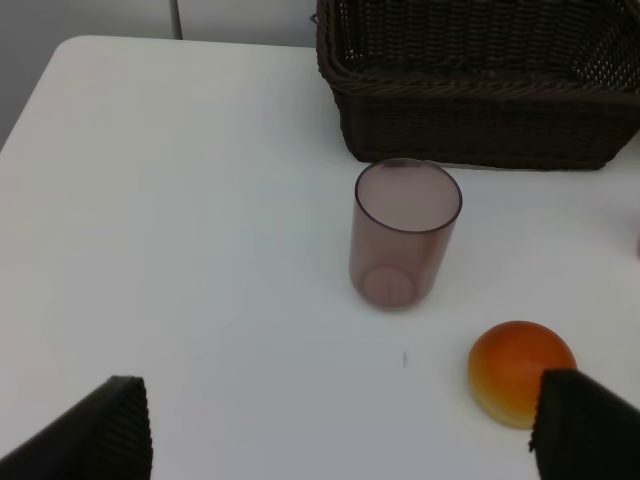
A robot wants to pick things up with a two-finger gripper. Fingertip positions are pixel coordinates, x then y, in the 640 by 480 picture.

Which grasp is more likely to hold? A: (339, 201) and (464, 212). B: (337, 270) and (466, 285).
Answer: A

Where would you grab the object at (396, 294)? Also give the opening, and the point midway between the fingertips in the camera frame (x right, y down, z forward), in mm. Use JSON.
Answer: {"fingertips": [[338, 209], [467, 237]], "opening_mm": 90, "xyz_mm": [57, -9, 419]}

